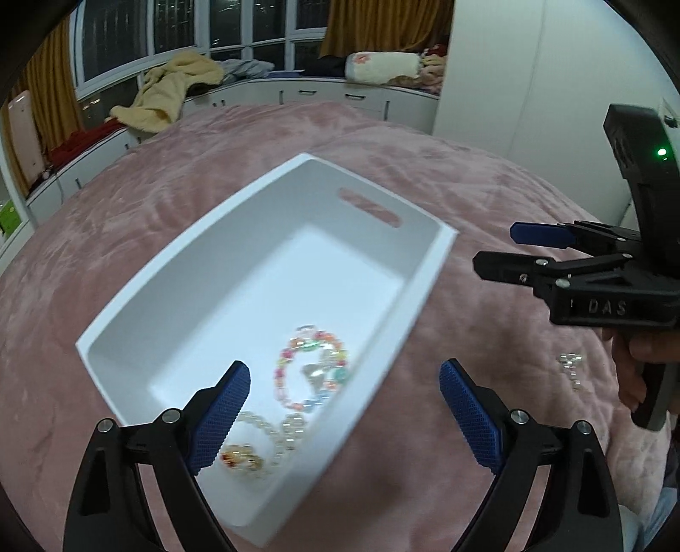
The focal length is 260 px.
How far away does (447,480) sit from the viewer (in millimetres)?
173

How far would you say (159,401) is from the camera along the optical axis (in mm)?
187

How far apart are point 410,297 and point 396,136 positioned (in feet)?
1.963

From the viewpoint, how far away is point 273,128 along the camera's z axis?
1.550 ft

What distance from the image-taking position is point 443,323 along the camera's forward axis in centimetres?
27.2

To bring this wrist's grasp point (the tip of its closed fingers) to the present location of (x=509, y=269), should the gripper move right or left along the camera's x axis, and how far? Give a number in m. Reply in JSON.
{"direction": "right", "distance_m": 0.096}

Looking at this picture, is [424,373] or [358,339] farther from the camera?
[358,339]

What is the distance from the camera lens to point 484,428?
67mm

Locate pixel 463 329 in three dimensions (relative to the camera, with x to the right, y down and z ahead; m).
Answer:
(0.134, 0.041, 0.269)

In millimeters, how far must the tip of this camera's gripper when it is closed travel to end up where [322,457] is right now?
54

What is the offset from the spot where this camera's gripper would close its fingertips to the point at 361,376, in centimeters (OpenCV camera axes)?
(1.1, 1.3, 1.3)

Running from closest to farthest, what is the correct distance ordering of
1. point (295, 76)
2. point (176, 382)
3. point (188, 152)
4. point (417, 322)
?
point (176, 382), point (417, 322), point (188, 152), point (295, 76)

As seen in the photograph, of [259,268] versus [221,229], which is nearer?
[221,229]

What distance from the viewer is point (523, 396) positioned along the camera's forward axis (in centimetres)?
21.8

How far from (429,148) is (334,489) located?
2.317 ft

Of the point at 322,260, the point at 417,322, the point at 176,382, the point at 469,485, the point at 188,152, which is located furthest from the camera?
the point at 188,152

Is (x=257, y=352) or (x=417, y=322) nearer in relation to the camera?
(x=257, y=352)

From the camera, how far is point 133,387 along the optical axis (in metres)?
0.154

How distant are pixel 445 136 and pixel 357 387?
1279mm

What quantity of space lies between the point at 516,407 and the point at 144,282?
0.355 meters

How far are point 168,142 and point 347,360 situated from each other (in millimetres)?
874

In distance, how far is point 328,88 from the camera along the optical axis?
4.340 feet

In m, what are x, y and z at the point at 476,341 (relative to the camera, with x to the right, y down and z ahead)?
(0.148, 0.054, 0.260)

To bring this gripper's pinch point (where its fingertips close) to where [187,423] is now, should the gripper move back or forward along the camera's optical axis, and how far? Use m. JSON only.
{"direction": "back", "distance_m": 0.064}

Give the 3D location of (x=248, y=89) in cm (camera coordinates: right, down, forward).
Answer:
(-72.3, -155.3, 144.6)

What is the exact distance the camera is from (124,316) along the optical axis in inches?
5.54

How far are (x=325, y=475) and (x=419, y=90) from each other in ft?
5.614
